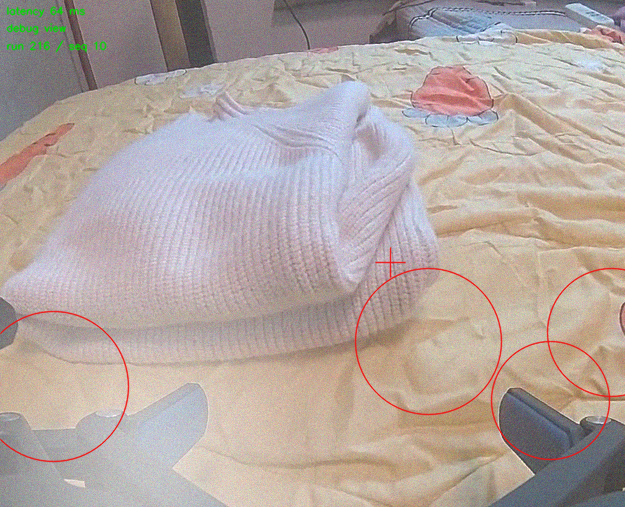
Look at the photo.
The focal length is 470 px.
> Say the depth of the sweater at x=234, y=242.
0.216 m
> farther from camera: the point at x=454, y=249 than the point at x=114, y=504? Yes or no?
yes
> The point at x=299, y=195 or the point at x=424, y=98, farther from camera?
the point at x=424, y=98
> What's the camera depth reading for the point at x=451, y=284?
0.254 m
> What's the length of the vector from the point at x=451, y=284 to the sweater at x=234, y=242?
0.122 m
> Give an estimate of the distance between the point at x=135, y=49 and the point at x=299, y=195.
1.615 m
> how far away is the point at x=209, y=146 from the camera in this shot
0.316 m
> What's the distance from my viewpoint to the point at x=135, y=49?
1.505 m
